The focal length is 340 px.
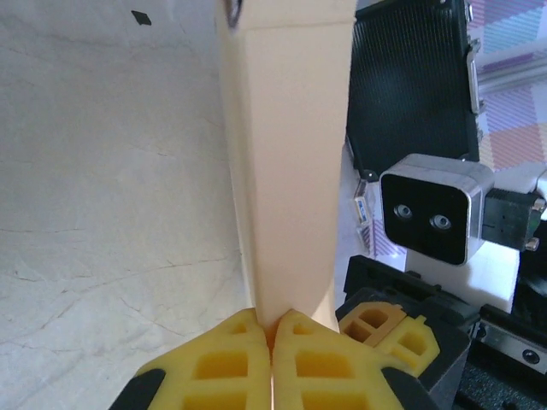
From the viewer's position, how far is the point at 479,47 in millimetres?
489

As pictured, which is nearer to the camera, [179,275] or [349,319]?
[349,319]

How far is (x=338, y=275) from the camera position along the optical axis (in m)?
0.522

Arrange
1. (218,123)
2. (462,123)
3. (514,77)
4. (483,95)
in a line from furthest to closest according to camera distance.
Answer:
(483,95) → (514,77) → (462,123) → (218,123)

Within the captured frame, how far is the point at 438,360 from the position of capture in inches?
4.90

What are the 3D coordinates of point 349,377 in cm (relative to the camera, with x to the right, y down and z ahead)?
(1.6, 3.3, 6.3)

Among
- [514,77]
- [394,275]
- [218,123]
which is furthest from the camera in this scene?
[514,77]

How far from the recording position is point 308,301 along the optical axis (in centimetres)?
9.2

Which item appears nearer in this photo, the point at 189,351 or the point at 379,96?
the point at 189,351

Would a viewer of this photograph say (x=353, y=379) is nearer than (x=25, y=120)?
Yes

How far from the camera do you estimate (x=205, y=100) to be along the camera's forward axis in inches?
11.49

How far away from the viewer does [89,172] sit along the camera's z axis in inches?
7.60

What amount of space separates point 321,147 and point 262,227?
0.071 feet

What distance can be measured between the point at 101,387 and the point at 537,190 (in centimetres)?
23.2

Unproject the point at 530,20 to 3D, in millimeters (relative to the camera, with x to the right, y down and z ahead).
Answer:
(483, -344, 615)

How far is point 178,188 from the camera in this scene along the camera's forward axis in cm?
25.2

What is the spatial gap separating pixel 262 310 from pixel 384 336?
0.251 ft

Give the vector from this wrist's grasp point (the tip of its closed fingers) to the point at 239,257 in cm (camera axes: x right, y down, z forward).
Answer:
(-2.7, 1.2, 21.6)

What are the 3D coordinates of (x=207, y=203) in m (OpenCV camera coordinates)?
(-0.051, -0.002, 0.279)

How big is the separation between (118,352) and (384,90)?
522 millimetres

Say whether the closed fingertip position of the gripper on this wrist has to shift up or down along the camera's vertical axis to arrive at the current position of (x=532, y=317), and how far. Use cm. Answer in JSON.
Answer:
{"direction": "down", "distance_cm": 2.8}

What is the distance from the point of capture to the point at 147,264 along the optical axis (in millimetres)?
220

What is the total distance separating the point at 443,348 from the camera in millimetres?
129

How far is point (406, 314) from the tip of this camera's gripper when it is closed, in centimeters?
8.0

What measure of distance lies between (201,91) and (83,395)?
232mm

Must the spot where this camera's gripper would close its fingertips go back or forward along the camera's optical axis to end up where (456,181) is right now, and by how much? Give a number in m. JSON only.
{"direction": "forward", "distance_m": 0.041}

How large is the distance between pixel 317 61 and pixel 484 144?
0.841 meters
